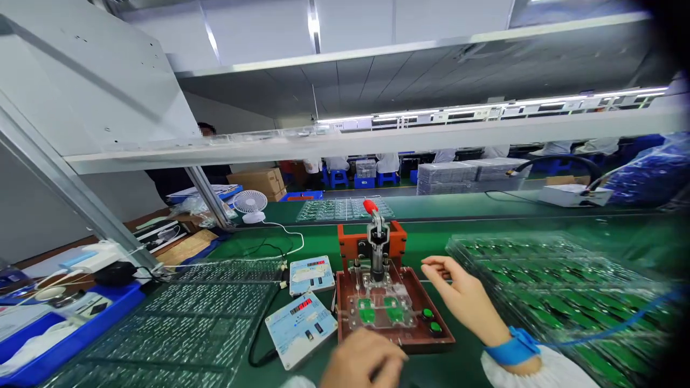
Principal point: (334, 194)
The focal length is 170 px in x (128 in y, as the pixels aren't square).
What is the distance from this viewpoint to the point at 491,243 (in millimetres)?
524

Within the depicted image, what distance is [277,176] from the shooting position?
2.396m

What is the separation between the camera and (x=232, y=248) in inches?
29.94

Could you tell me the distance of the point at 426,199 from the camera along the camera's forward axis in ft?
3.862

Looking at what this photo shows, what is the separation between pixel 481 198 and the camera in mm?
1132

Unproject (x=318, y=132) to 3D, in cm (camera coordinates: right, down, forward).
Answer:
(-3.0, -15.0, 31.0)

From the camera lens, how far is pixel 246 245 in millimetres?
789

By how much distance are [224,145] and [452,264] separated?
502 mm

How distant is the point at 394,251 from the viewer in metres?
0.320

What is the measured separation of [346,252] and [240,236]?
80.1 cm

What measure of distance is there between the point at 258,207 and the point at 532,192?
66.28 inches

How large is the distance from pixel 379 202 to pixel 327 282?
2.220 feet

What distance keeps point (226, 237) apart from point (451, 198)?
4.606 feet

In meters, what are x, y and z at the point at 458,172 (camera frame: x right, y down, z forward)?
(1.556, -0.357, 2.132)

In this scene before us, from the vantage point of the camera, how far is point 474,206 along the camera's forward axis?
1105 mm

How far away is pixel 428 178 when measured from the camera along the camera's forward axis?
7.129 ft

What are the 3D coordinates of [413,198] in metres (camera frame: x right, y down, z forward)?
(0.554, 0.040, 1.200)
